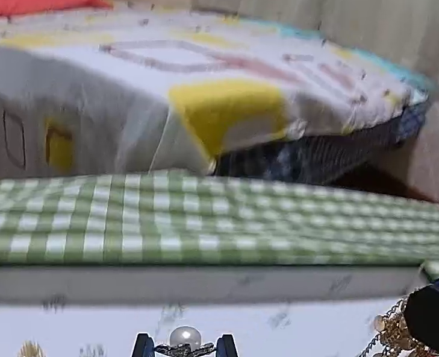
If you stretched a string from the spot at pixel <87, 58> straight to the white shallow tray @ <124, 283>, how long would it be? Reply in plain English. The distance of the spot at pixel <87, 58> from the white shallow tray @ <124, 283> is about 0.421 m.
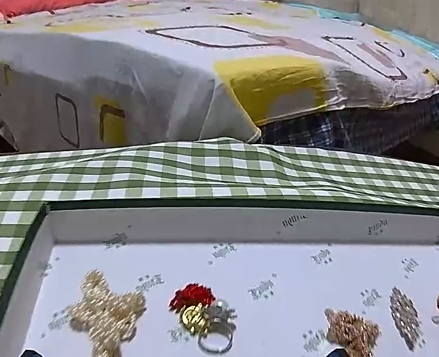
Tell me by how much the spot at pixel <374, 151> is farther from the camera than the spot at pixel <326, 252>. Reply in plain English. Along the optical axis, the spot at pixel <374, 151> is offset behind the spot at pixel <326, 252> by 0.620 m.
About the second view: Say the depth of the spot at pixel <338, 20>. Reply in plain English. The camera's distance to the spot at pixel <338, 20> comes out to 1.560 m.
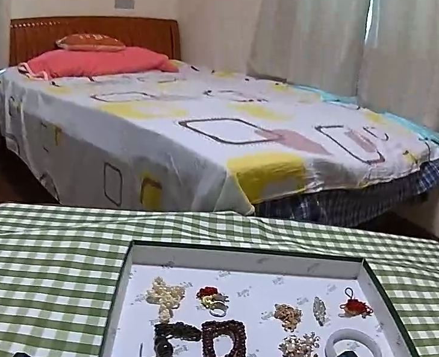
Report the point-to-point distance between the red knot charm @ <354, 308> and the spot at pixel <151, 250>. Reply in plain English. Between the red knot charm @ <354, 308> and the spot at pixel <151, 250>, the distance is 0.275 m.
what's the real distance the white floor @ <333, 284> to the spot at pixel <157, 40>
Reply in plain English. The distance of the white floor @ <333, 284> from the spot at pixel <157, 40> is about 2.728 m.
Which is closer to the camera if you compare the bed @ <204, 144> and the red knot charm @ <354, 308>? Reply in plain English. Of the bed @ <204, 144> and the red knot charm @ <354, 308>, nearest the camera position is the red knot charm.
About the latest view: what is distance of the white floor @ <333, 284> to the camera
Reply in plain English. The image puts the white floor @ <333, 284> at a depth of 0.482 m.
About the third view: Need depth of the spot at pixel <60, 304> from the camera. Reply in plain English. Looking through the camera, the spot at pixel <60, 304> is about 0.382 m away.
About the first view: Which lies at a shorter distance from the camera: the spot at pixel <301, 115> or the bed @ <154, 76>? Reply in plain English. Of the spot at pixel <301, 115> and the bed @ <154, 76>, nearest the camera position is the bed @ <154, 76>.
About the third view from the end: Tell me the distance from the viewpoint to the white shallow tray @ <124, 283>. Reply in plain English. The white shallow tray @ <124, 283> is at a depth of 0.214 m.
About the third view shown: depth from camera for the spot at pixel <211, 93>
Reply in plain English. The spot at pixel <211, 93> has a depth from the camera of 1.558 m.
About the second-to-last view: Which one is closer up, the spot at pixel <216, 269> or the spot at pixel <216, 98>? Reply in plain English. Of the two, the spot at pixel <216, 269> and the spot at pixel <216, 98>, the one nearest the camera is the spot at pixel <216, 269>.
